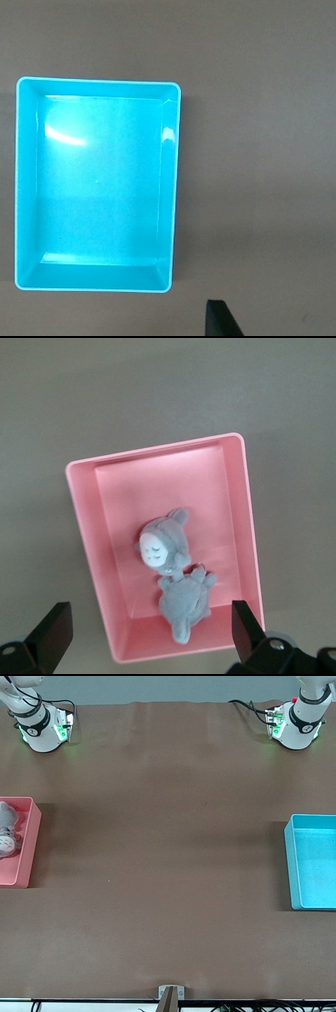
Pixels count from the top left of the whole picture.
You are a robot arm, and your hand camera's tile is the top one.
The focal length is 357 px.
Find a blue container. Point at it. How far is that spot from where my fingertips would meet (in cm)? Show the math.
Where the fingertips would meet: pixel (100, 320), depth ≈ 16.4 cm
Blue container: pixel (97, 183), depth ≈ 63.5 cm
Ahead = object depth - fingertip depth = 63.5 - 16.4 = 47.1 cm
Right of the fingertips ≈ -3.5 cm
Down from the fingertips ≈ -6.7 cm
Distance = √(ahead² + right² + down²) = √(47.1² + (-3.5)² + (-6.7)²) = 47.7 cm
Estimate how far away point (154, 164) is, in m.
0.637
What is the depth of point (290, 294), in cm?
66.8
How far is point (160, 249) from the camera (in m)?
0.630
